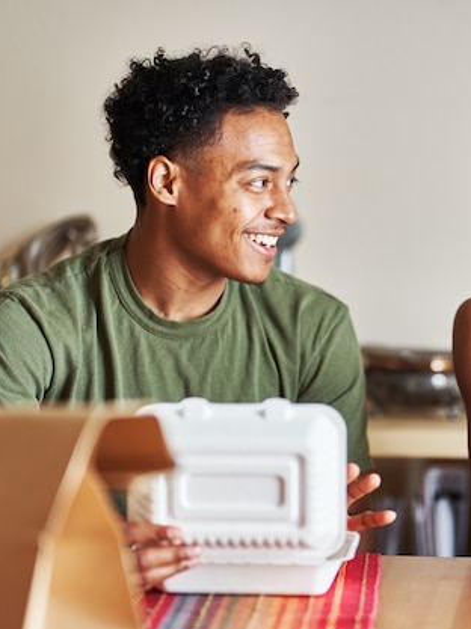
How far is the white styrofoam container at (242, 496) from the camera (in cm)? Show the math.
Edge pixels: (128, 496), (346, 496)
Real size ≈ 20.1 cm
Apparent size = 346 - 128 = 218 px
Focal length ≈ 1330 px
Distance = focal length · real size / apparent size = 1330 · 20.1 / 218 = 122.6 cm
